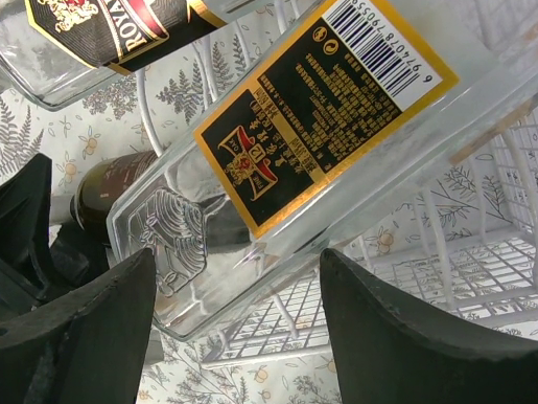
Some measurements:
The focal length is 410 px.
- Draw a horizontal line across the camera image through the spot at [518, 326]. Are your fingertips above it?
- Yes.
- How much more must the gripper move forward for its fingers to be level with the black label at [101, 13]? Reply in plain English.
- Along the tool axis, the black label at [101, 13] sits beyond the tool tip by 2.7 in.
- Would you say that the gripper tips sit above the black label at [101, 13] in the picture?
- No.
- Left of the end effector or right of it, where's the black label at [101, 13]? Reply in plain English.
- Relative to the end effector, the black label at [101, 13] falls on the left.
